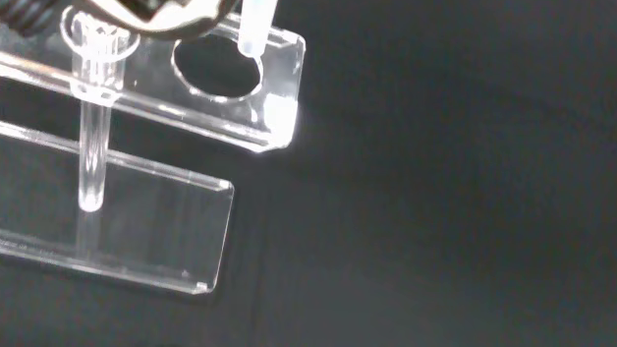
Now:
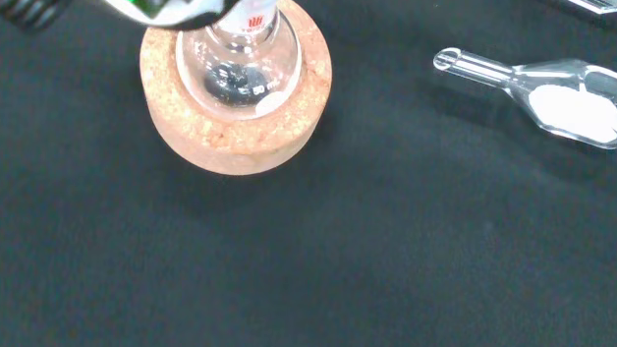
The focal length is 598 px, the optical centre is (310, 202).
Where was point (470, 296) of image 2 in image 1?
out of view
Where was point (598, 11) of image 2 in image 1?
[191, 291]
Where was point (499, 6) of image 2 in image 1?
[107, 304]
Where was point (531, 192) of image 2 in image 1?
out of view
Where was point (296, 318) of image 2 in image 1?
out of view
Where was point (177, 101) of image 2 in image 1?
out of view
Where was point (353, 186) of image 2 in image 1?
out of view
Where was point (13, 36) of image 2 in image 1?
out of view
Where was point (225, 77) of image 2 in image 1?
out of view
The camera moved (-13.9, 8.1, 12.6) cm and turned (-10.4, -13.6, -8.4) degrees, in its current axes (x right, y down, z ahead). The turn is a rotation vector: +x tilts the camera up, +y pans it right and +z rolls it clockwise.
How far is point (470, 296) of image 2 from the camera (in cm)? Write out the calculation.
In image 1: out of view, so can't triangulate
Depth ≈ 27.1 cm
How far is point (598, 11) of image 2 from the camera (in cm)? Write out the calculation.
In image 1: (191, 291)
Lens distortion: small
Without the rotation = (191, 291) rotated by (10.4, 13.6, 8.4) degrees = (331, 174)
Disparity in x = 331 - 598 = -267 px
Pixels from centre = 331 - 310 = 21 px
Depth = (focal length * move right - pixels from centre * move ahead) / disparity = (598 * (-13.9) - 21 * 12.6) / (-267) = (-8312.2 - 264.6) / (-267) = -8576.8 / (-267) = 32.1 cm
